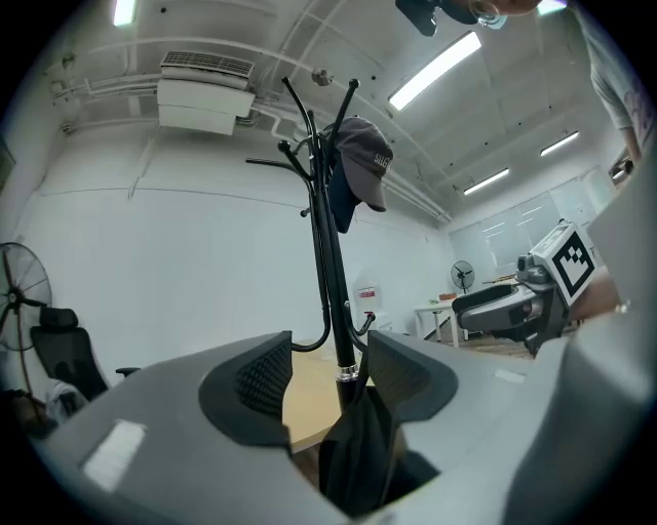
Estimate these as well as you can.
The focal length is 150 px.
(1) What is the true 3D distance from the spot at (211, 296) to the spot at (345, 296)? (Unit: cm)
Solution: Approximately 119.4 cm.
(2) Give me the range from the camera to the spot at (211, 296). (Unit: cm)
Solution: Approximately 98.9 cm.
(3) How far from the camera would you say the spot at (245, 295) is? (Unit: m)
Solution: Approximately 1.135 m.
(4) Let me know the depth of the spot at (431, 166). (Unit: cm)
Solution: Approximately 298.7 cm.
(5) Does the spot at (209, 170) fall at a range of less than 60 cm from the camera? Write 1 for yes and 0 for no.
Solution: 0
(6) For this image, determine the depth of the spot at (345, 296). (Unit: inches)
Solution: Approximately 10.2 in.
